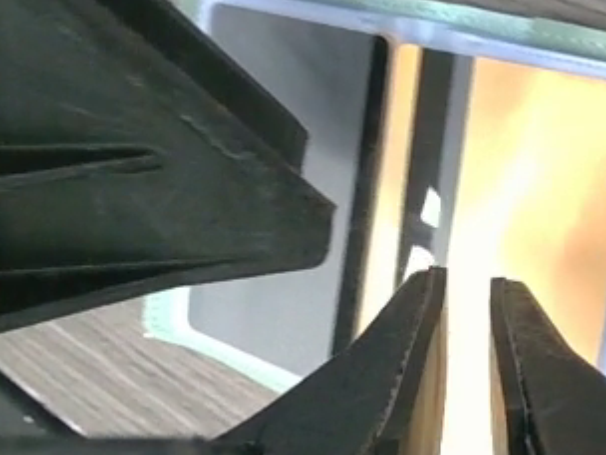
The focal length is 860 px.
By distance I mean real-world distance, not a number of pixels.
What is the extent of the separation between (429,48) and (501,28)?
0.02 m

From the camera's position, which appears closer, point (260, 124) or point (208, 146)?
point (208, 146)

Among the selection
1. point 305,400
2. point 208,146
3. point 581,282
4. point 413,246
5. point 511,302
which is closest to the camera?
point 305,400

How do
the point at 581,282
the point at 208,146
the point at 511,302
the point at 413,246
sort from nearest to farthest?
the point at 511,302
the point at 208,146
the point at 581,282
the point at 413,246

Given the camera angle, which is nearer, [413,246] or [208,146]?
[208,146]

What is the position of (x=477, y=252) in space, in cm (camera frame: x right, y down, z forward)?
(3.7, 0.5, 18.0)

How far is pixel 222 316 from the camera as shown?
0.23 metres

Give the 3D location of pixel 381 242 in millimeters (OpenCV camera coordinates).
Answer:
(18, 3, 195)

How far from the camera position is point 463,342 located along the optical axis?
0.19m

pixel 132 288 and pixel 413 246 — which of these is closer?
pixel 132 288

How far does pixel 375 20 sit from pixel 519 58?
0.04 m

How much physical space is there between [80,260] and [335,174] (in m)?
0.07

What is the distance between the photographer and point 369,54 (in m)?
0.19

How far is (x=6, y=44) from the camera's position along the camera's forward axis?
13.1cm

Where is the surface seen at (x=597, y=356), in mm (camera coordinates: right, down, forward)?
(59, 26, 167)

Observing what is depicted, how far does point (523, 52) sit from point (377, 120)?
3.7cm

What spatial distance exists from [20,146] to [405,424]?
0.258ft

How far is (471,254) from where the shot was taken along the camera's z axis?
7.12 inches

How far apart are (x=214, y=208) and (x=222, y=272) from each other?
0.01 meters

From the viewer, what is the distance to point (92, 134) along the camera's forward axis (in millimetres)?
140

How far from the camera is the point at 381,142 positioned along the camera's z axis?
0.19 m

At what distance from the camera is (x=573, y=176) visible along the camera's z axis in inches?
6.43

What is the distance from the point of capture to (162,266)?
154mm
